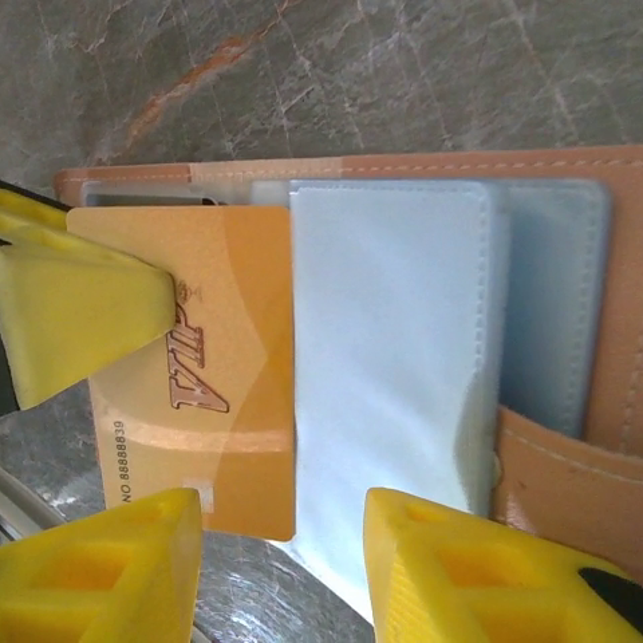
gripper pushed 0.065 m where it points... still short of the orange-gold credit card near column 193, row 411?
No
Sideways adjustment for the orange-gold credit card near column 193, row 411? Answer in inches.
0.9 in left to line up with the orange-gold credit card near column 193, row 411.
